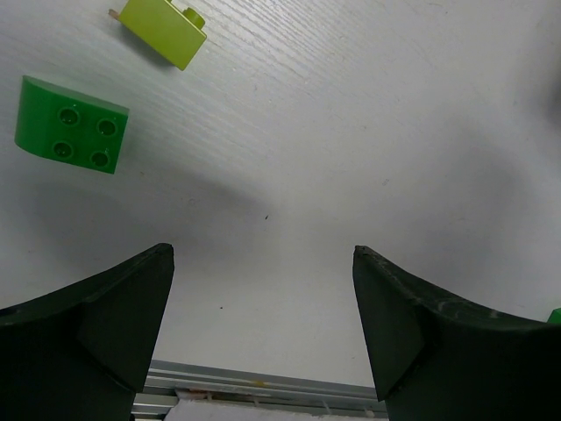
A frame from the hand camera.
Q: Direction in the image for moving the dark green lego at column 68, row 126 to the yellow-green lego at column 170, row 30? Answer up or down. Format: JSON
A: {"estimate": "up"}
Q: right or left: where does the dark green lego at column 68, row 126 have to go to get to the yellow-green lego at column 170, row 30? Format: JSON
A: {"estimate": "right"}
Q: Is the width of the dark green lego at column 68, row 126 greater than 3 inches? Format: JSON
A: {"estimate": false}
